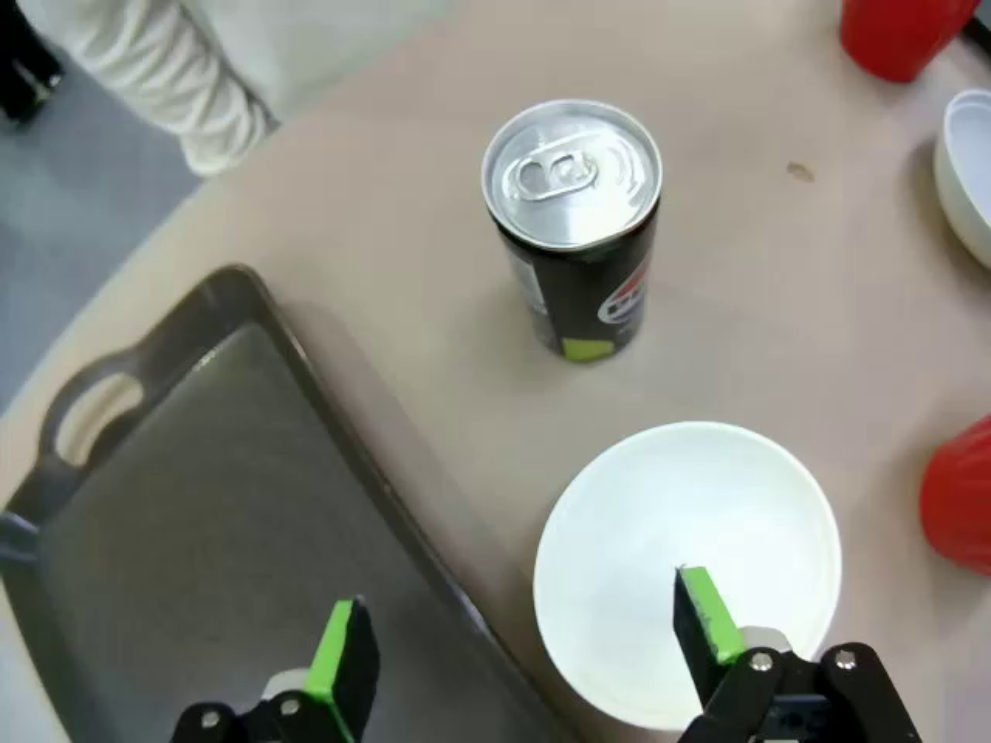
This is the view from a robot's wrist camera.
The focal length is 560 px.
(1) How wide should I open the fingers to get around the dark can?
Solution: 4.4 cm.
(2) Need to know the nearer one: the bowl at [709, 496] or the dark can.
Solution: The dark can.
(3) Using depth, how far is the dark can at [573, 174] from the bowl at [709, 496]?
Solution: 11.6 cm.
